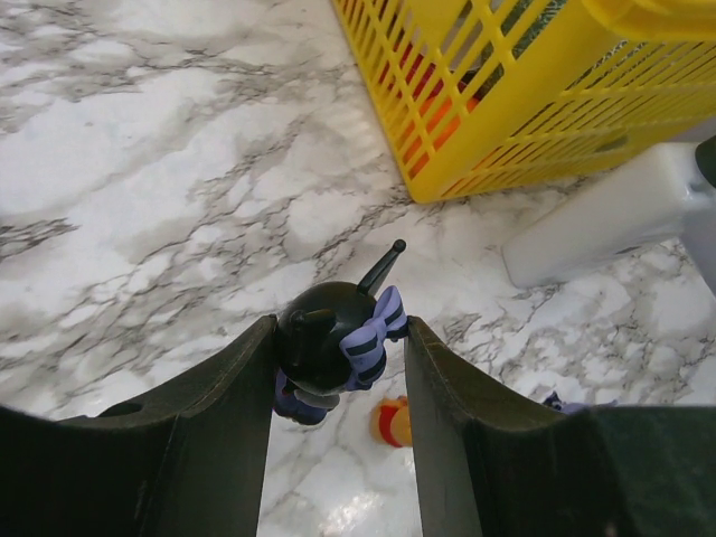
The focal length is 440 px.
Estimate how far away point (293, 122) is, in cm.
37.3
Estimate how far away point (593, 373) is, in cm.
39.0
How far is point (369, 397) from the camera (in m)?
0.317
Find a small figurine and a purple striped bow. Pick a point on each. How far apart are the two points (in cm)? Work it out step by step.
Small figurine: at (331, 332), depth ≈ 12.1 cm
Purple striped bow: at (364, 349), depth ≈ 11.8 cm
Offset in the image plane ≈ 1.0 cm
Depth offset = 12.1 - 11.8 = 0.3 cm
Straight-line distance = √(offset in the image plane² + depth offset²) = √(1.0² + 0.3²) = 1.0 cm
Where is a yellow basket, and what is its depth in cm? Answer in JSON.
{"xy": [496, 94], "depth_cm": 24.4}
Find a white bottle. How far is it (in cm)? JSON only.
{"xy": [640, 206], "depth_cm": 27.3}
